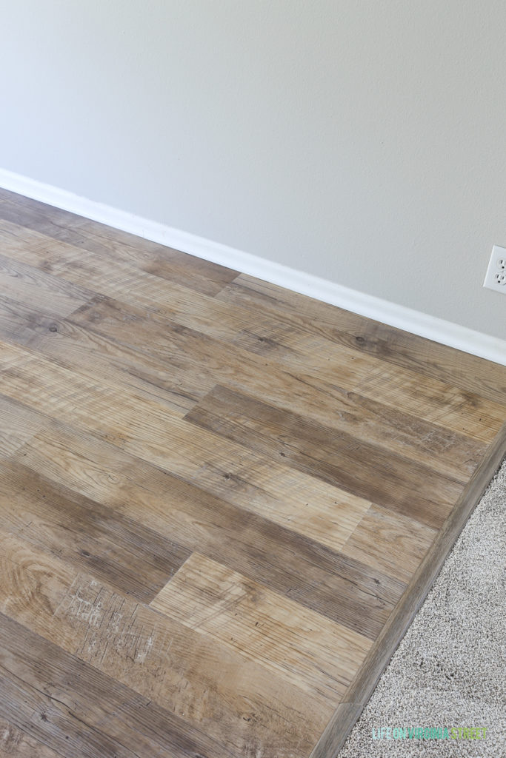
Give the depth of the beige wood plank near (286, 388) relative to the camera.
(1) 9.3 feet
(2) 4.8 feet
1

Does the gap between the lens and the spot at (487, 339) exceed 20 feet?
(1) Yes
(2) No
2

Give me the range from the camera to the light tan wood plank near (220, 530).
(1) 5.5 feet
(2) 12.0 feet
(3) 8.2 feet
3

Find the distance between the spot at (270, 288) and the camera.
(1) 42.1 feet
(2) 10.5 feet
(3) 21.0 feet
2

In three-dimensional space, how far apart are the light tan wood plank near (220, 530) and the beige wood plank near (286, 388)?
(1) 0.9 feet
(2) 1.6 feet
2

